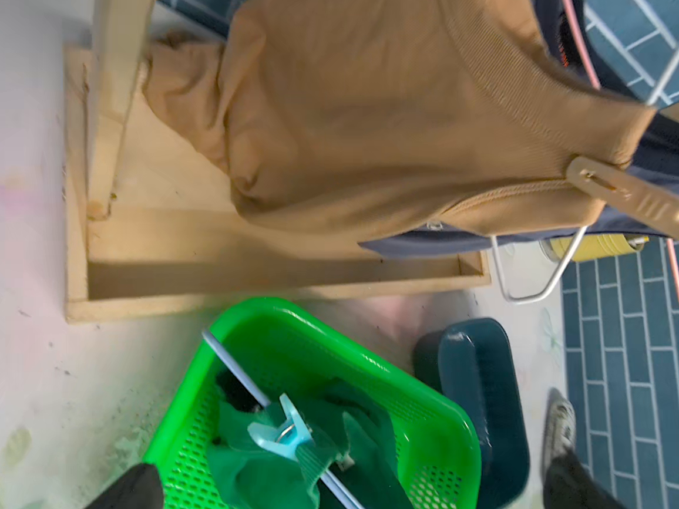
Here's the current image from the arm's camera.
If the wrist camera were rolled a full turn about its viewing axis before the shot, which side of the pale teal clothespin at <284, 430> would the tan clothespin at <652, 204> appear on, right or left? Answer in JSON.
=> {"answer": "right"}
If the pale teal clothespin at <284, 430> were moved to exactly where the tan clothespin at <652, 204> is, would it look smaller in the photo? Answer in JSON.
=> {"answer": "no"}
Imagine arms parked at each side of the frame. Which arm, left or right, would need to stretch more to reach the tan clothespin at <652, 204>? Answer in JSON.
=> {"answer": "left"}
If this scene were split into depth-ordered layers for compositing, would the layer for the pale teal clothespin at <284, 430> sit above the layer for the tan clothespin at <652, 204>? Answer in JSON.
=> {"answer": "no"}
